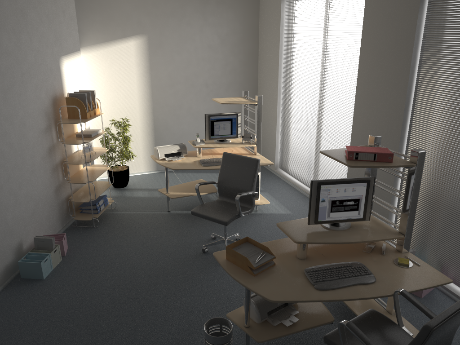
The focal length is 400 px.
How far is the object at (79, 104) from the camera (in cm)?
485.6
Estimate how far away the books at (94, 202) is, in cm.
533.6
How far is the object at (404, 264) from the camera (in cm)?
300.4
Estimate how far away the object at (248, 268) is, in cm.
301.9
